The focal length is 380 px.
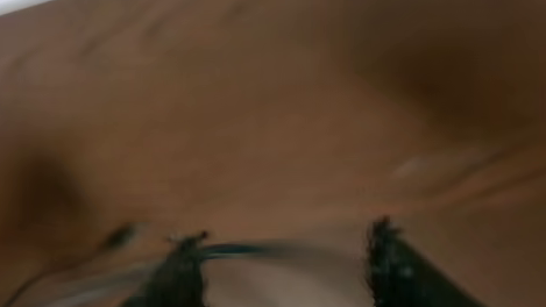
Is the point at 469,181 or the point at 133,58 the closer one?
the point at 469,181

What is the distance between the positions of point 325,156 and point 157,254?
0.640 feet

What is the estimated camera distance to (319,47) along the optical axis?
0.391 meters

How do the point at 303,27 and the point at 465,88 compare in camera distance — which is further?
the point at 303,27

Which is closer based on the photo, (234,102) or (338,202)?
(338,202)

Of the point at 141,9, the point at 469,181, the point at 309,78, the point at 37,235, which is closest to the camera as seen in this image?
the point at 469,181

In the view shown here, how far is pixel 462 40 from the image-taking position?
14.00 inches

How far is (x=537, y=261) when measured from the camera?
0.304 meters

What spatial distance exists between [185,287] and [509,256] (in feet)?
1.026

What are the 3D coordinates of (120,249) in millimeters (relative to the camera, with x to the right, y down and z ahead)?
(-159, 100, 399)

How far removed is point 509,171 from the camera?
1.058 feet

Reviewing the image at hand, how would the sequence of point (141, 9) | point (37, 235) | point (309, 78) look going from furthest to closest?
point (141, 9) → point (37, 235) → point (309, 78)

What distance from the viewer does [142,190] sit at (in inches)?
16.03

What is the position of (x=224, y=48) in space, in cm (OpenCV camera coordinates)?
(-5.5, -11.9, 42.1)

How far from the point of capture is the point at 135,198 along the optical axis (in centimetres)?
40.7

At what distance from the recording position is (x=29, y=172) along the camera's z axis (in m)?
0.450

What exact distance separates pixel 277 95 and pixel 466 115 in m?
0.181

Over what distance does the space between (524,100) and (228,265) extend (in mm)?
310

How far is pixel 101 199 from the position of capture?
41.7 cm

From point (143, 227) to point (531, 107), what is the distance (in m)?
0.388

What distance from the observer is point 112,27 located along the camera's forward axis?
18.40 inches

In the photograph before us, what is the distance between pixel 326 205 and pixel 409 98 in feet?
0.422

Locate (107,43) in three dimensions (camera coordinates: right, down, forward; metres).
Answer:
(-0.206, -0.137, 0.464)
